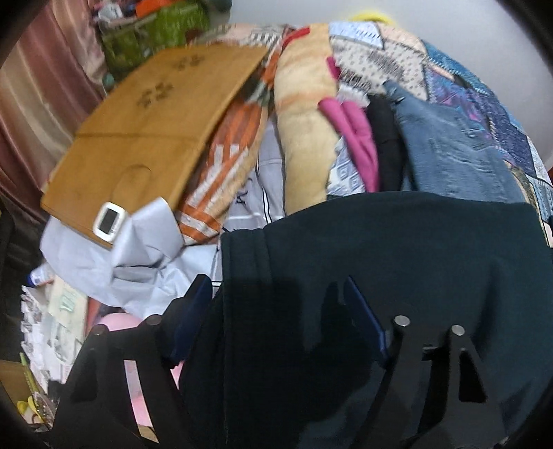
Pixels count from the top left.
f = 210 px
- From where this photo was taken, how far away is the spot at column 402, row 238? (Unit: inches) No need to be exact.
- 5 inches
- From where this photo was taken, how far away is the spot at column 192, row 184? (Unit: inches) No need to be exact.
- 10 inches
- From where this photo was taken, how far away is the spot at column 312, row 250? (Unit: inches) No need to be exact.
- 5 inches
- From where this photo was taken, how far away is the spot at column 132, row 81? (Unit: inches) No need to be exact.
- 13 inches
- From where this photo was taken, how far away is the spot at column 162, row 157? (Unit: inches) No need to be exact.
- 9 inches
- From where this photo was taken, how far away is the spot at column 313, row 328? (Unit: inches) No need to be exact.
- 5 inches
